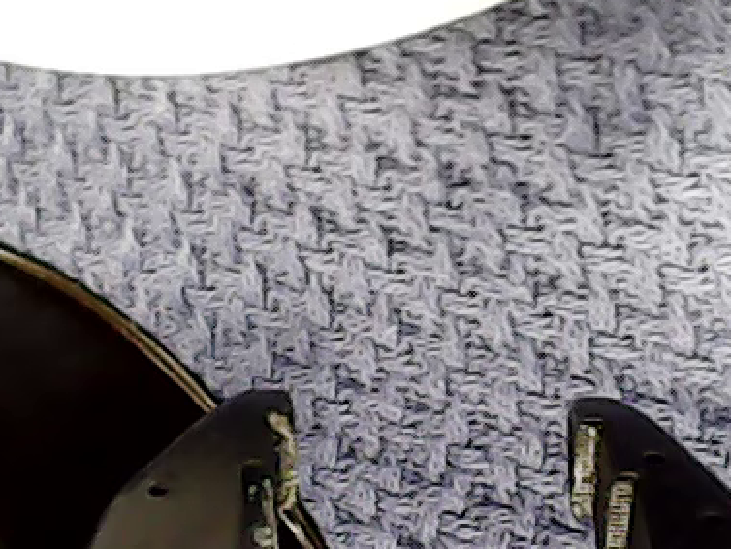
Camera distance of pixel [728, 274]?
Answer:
4.9 in
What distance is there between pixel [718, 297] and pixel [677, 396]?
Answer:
0.6 in
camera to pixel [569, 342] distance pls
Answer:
5.4 in
